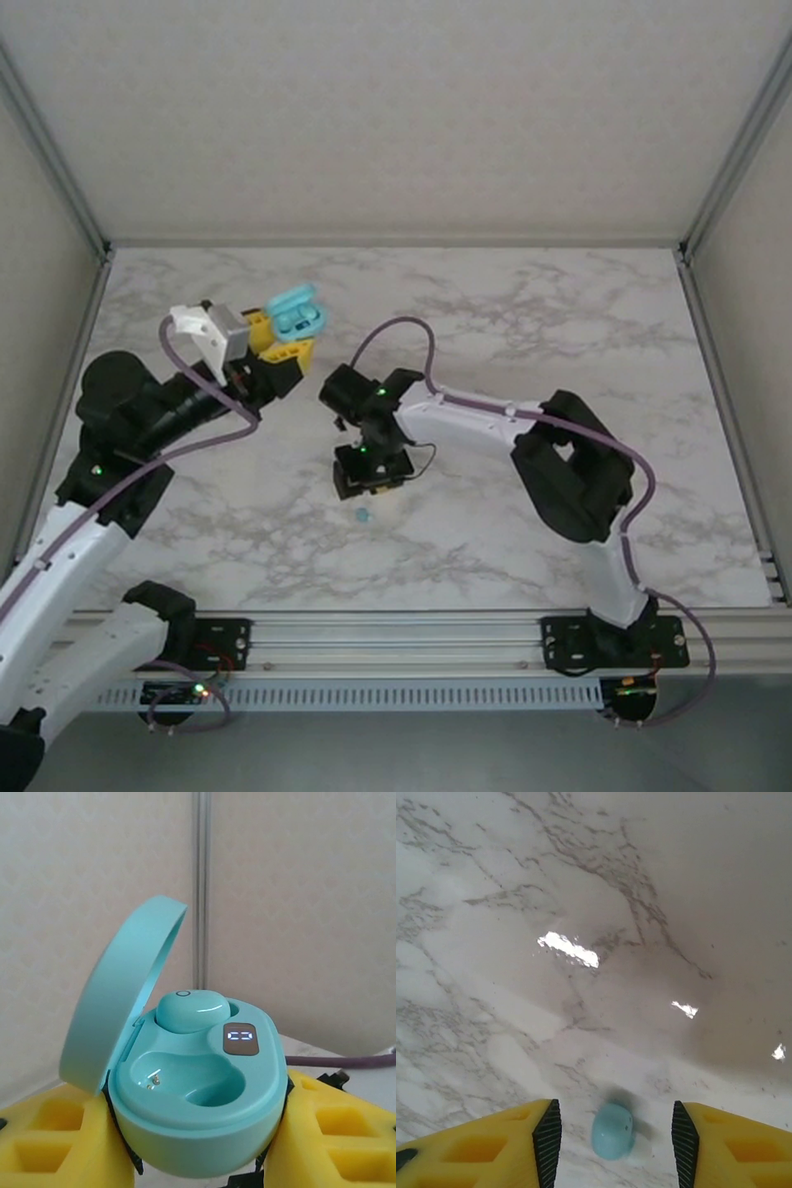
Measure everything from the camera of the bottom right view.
Query: how far from the loose earbud located at 613,1130 are the gripper tips right now
Result: The fingertips are 24 millimetres from the loose earbud located at 613,1130.
